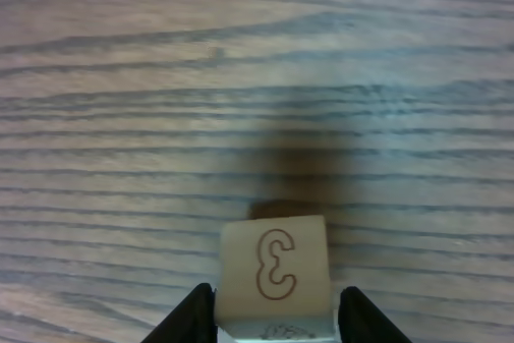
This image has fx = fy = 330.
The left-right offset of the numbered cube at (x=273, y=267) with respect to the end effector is 0.003 m left.
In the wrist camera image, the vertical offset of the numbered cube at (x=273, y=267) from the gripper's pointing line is 0.017 m up.
